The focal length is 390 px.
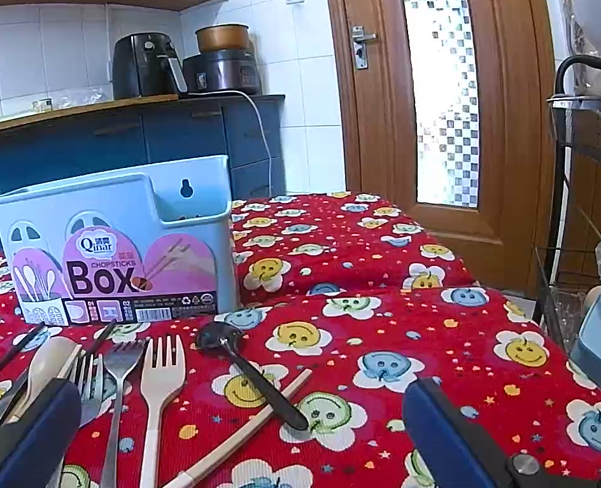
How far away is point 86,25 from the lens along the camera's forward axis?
1.23 metres

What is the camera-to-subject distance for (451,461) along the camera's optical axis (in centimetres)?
7.8

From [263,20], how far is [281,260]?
5.141 feet

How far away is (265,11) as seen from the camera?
1514 millimetres

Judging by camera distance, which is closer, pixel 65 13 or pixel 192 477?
pixel 192 477

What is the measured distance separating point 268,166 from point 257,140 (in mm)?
132

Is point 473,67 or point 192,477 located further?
point 473,67

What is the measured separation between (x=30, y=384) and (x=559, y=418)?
0.28m

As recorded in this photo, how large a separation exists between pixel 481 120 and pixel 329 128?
2.078 ft

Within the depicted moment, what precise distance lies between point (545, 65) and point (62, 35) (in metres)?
1.80

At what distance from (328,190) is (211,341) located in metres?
1.51

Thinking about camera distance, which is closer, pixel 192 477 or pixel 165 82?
pixel 192 477

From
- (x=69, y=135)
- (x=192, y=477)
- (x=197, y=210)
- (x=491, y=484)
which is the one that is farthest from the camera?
(x=69, y=135)

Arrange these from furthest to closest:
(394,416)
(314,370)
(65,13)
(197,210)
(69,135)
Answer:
(65,13), (69,135), (197,210), (314,370), (394,416)

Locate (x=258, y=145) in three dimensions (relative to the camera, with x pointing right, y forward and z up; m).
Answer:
(-0.161, 1.540, 0.400)

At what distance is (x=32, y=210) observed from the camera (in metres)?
0.23

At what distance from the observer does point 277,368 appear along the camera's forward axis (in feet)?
0.67

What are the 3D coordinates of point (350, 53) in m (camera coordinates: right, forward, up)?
(0.223, 1.436, 0.766)

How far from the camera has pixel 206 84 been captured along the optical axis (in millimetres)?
1462

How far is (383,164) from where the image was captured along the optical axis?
5.073 feet

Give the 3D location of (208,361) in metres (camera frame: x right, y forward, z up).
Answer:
(-0.052, 0.212, -0.068)

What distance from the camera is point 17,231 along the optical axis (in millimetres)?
240

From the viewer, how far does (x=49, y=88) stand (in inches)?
45.18
